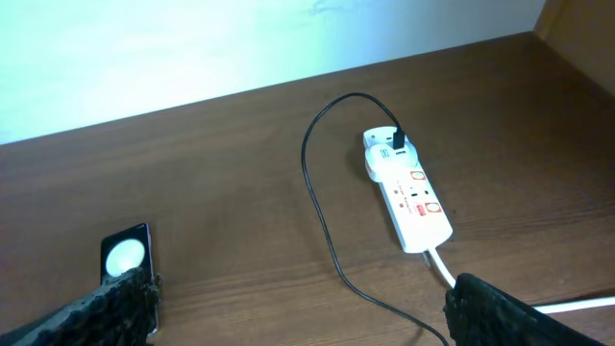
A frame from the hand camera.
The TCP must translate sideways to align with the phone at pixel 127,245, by 26.1 cm to the left.
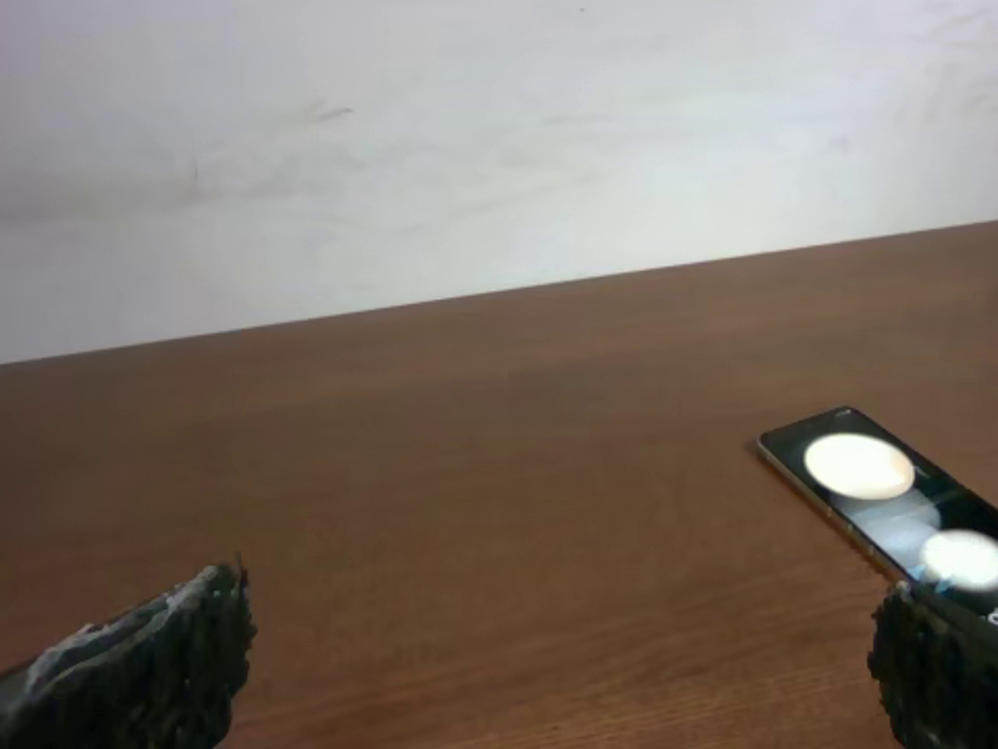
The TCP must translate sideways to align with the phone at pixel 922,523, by 17.0 cm to the right.
